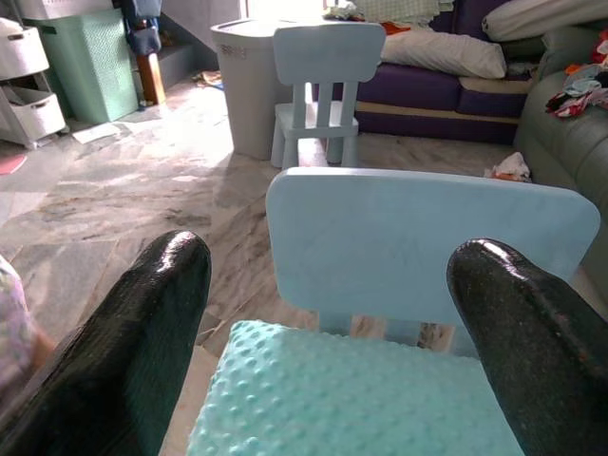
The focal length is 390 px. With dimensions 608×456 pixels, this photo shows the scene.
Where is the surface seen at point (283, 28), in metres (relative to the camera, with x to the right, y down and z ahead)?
(-0.078, -0.639, 1.247)

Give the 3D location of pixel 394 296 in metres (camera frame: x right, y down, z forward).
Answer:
(0.113, 0.091, 0.503)

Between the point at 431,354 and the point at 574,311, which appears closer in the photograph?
the point at 574,311

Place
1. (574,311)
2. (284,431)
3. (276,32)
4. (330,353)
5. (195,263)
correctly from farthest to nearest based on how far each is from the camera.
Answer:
(276,32), (330,353), (284,431), (195,263), (574,311)

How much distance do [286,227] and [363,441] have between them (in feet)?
0.805

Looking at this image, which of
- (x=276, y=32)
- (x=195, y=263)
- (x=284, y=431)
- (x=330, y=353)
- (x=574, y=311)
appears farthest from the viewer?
(x=276, y=32)

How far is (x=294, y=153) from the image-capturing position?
1.565 metres

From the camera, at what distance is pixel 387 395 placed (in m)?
0.412

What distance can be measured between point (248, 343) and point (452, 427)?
24.6cm

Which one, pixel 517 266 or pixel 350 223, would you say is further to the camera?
pixel 350 223

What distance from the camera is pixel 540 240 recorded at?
0.450 metres

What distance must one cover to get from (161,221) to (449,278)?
1.527 meters

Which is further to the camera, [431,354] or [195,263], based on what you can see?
[431,354]

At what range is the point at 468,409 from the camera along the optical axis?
1.329 feet

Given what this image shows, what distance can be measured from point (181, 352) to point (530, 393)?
0.225 ft

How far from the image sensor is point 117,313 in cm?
6.6

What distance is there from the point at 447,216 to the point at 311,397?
25.4 cm

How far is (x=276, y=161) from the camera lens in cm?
182.8

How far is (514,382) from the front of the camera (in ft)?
0.250

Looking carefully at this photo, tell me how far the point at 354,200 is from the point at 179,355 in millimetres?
387

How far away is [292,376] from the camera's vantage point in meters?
0.434

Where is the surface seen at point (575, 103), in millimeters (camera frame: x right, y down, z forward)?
(922, -425, 1336)

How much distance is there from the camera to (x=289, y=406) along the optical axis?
407 mm
